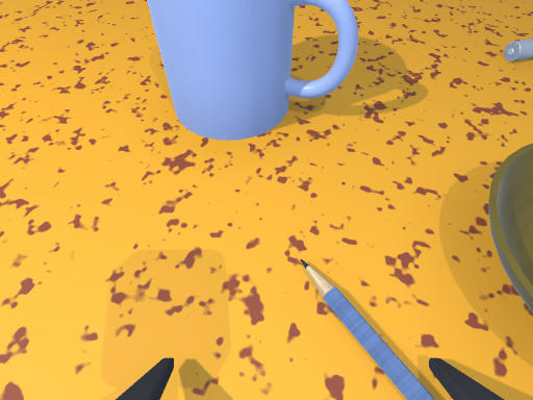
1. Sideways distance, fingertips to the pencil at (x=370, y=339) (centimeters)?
Right: 2.6 centimeters.
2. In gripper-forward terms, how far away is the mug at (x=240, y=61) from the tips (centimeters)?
5.8 centimeters.
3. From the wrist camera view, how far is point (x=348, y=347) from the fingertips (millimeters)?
22 millimeters.
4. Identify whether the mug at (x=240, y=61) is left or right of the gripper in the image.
Left.
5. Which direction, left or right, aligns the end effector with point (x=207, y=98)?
Left.
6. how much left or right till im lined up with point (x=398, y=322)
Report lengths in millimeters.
Right: 41 millimeters.
